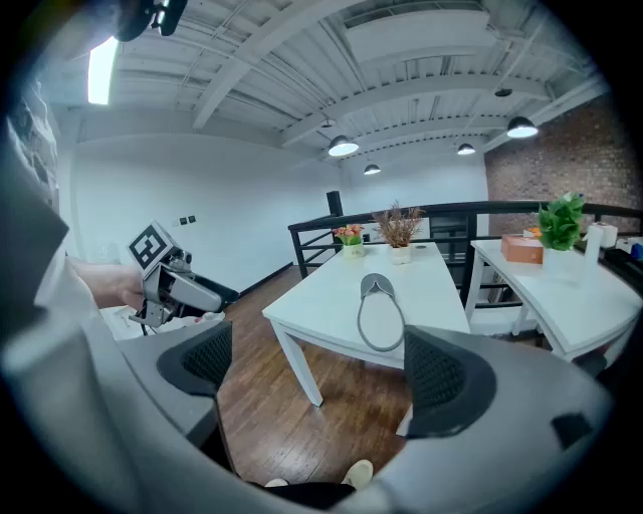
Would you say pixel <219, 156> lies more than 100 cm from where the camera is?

yes

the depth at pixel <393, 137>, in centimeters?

321.1 cm

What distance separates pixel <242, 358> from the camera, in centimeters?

115.3 cm

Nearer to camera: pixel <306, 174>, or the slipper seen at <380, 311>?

the slipper seen at <380, 311>

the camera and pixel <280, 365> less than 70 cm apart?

no

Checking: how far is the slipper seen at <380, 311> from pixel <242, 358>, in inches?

56.2 in

